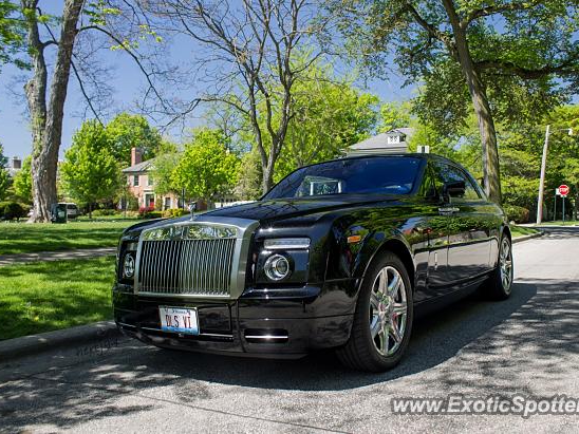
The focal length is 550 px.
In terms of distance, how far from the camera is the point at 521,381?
3.58m

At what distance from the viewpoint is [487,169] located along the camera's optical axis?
69.1ft

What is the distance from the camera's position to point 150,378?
397 cm

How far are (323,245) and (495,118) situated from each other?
88.3 ft

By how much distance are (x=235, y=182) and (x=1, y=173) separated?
29333 millimetres

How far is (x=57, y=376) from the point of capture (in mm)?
4157

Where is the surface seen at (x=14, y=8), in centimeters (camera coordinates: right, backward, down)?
(-481, -974, -364)

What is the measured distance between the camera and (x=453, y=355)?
13.9ft

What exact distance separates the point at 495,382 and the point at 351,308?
1.08 m

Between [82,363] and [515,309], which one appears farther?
[515,309]

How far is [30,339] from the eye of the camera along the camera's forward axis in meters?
4.75

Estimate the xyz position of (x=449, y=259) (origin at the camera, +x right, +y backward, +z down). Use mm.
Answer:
(1465, -4960, 386)

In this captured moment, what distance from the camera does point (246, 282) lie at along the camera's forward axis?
348cm

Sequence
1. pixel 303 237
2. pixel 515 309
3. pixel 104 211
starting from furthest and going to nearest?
pixel 104 211
pixel 515 309
pixel 303 237

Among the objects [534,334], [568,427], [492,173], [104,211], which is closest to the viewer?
[568,427]

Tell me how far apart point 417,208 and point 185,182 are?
56.2 meters

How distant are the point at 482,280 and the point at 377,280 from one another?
2.62 m

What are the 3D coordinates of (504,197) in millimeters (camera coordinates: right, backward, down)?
(16620, -41757, -1472)

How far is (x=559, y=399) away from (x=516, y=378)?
42cm

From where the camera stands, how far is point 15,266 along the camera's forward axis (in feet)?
28.7

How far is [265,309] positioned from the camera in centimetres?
337

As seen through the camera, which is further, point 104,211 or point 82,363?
point 104,211

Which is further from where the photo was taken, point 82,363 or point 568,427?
point 82,363
